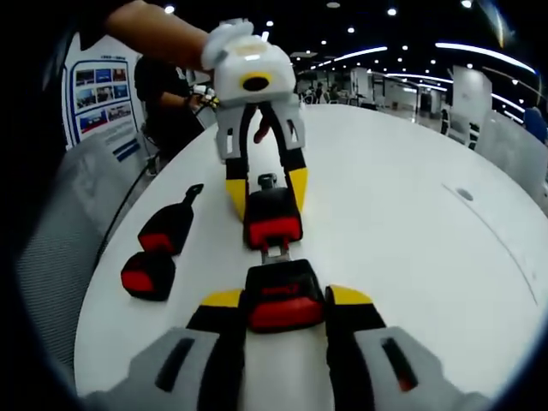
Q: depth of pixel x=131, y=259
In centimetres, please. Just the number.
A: 12.4
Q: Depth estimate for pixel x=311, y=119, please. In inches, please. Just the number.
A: 28.1
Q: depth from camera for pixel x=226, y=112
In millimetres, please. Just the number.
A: 161
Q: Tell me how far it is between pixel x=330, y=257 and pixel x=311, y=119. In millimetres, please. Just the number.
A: 721
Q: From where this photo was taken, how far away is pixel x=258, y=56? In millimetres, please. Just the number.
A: 105
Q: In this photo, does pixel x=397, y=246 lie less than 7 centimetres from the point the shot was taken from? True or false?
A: False.
